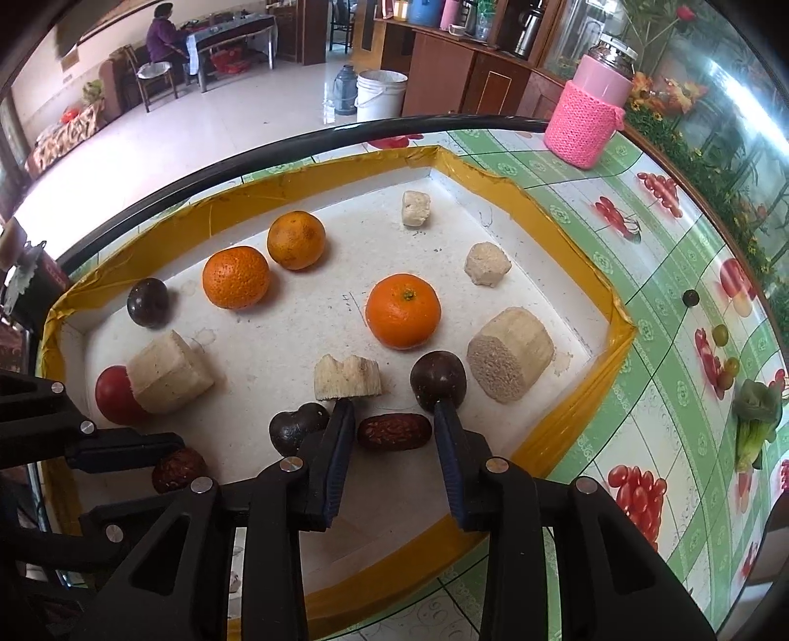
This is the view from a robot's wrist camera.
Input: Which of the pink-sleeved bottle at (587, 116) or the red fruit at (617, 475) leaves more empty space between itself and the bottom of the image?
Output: The pink-sleeved bottle.
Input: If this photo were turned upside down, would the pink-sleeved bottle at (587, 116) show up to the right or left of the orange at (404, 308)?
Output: Left.
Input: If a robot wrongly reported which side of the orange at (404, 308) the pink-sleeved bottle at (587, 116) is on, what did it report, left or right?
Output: Left.
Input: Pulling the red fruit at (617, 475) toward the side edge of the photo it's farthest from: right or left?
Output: Left.
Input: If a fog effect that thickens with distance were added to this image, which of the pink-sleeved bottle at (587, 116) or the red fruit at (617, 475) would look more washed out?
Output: The pink-sleeved bottle.
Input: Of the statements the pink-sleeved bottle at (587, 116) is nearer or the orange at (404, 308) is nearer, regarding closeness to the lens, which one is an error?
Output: The pink-sleeved bottle is nearer.
